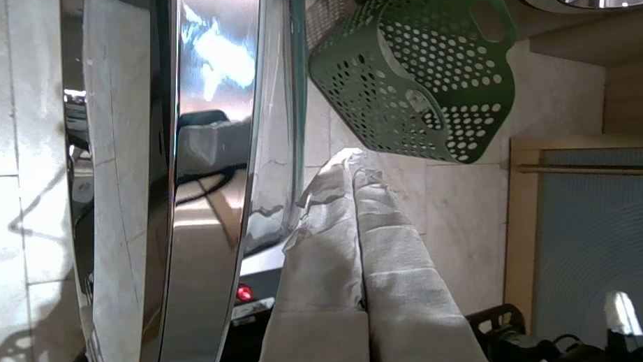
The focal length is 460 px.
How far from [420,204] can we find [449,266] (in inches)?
9.19

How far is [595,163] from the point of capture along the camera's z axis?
1.260m

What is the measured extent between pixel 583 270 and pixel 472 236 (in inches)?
12.50

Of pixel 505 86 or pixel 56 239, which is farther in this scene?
pixel 505 86

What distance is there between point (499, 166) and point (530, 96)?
0.280 m

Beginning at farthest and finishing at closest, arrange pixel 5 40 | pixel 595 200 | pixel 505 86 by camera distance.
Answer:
pixel 595 200 > pixel 505 86 > pixel 5 40

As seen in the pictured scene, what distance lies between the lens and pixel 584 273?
1295 mm

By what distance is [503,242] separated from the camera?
1503 mm

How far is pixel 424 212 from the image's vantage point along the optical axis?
1.319 metres

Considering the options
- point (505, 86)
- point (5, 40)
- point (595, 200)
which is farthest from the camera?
point (595, 200)

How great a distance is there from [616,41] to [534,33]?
0.284m

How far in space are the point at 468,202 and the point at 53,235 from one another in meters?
1.125

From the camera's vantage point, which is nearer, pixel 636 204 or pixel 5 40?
pixel 5 40

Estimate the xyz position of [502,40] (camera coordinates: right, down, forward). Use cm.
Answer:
(38.5, -29.7, 97.7)

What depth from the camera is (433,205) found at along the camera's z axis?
4.399 ft

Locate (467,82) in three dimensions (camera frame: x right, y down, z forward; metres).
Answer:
(0.356, -0.239, 1.114)

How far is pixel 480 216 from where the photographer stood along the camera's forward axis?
1.437 metres

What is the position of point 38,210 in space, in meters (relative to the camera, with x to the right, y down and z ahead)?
(-0.532, 0.055, 0.826)

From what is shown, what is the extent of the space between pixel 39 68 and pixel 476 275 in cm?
129.4

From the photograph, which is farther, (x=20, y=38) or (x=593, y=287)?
(x=593, y=287)

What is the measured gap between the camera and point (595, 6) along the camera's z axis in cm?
103.9

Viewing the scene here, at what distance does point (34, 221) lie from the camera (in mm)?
823

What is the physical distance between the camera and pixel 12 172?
80.6cm
